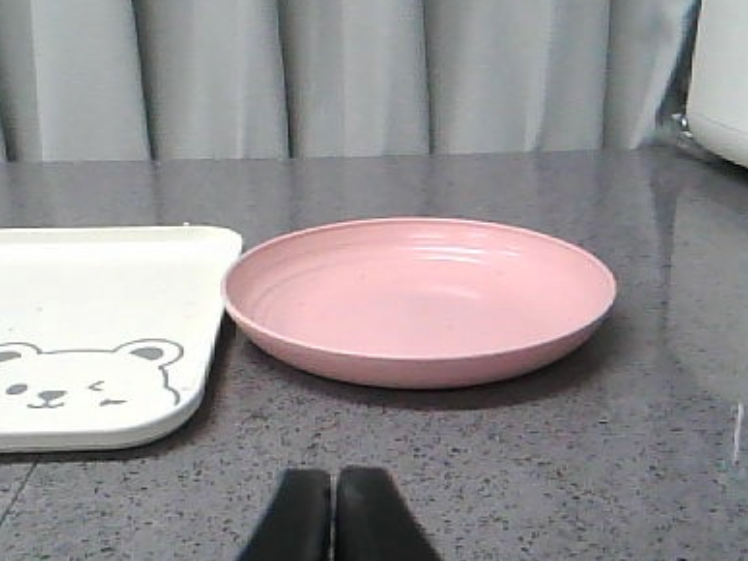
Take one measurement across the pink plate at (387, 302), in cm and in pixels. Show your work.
Actual span ≈ 18.5 cm
Opposite edges: (227, 302), (611, 302)
Span in the image = 611 - 227 = 384 px
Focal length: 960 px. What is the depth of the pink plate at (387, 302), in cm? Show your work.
Depth = focal length × actual span / span in the image = 960 × 18.5 / 384 = 46.2 cm
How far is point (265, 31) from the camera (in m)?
0.831
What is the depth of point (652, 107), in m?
0.851
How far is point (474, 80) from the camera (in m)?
0.863
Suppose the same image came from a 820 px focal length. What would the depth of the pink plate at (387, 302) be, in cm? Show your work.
Depth = focal length × actual span / span in the image = 820 × 18.5 / 384 = 39.5 cm
